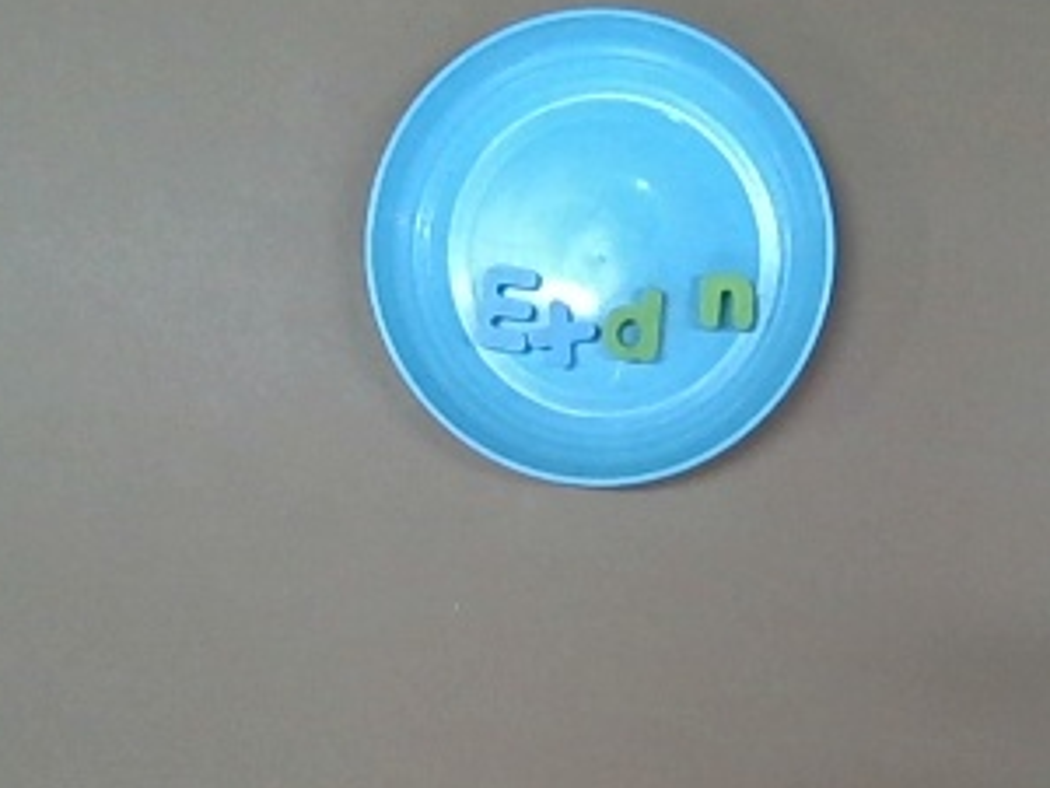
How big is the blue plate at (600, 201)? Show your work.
Real size ≈ 19.9 cm
Edges: (600, 12), (600, 485)
Size in pixels = 485 - 12 = 473 px
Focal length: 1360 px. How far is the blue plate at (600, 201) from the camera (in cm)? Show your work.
Depth = focal length × real size / size in pixels = 1360 × 19.9 / 473 = 57.2 cm
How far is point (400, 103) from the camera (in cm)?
59.5
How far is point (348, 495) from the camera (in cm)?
61.4
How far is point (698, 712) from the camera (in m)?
0.620
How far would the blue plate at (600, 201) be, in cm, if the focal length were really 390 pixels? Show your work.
Depth = focal length × real size / size in pixels = 390 × 19.9 / 473 = 16.4 cm
